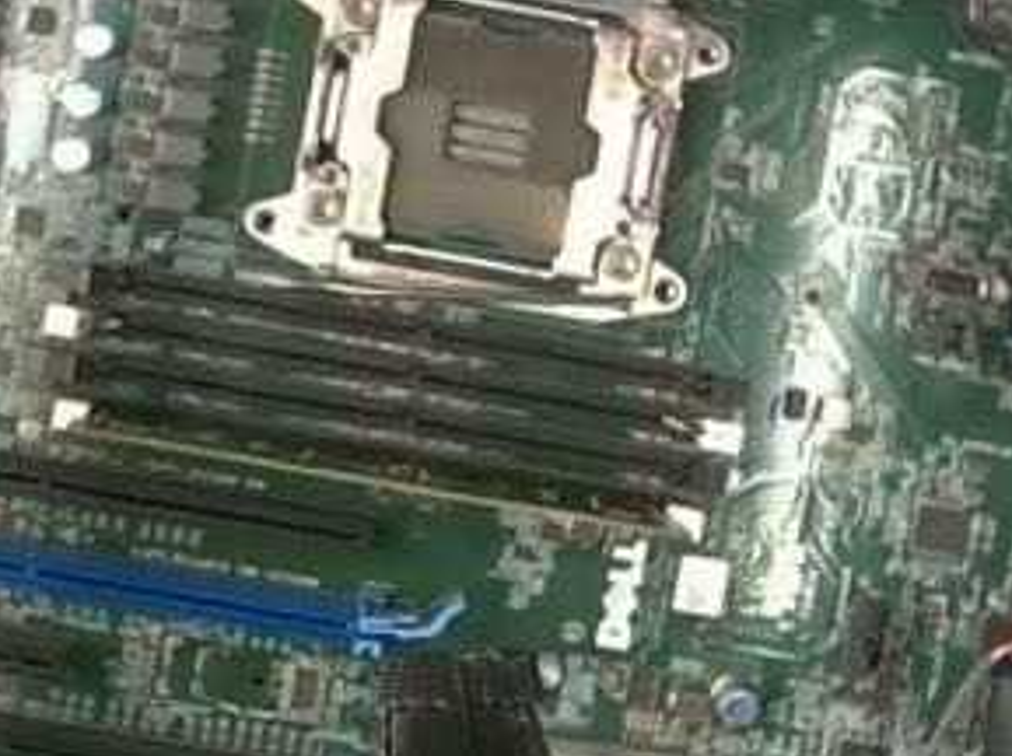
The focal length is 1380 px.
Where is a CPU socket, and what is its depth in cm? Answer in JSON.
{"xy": [488, 145], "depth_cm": 31.8}
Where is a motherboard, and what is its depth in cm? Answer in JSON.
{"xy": [369, 201], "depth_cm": 31.5}
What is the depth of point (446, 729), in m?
0.126
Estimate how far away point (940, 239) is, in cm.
32.2
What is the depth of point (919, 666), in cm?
32.4
